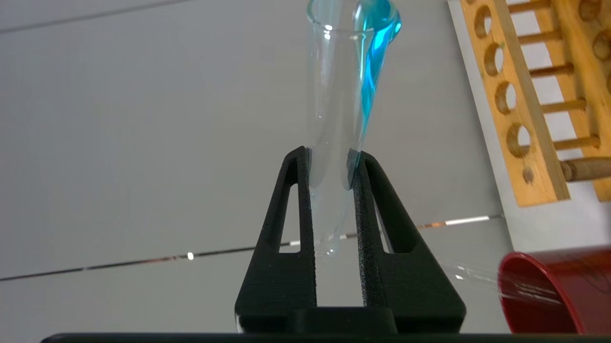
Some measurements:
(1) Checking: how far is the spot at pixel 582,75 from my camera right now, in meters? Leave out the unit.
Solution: 0.227
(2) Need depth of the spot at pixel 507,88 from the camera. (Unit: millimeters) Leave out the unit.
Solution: 211
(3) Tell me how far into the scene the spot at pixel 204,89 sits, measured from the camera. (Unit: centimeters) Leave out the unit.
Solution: 44.6
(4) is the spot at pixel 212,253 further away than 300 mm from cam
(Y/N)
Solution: Y
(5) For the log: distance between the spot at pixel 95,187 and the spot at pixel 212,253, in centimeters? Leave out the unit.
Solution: 19.3
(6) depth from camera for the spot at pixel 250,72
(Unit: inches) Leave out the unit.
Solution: 17.6
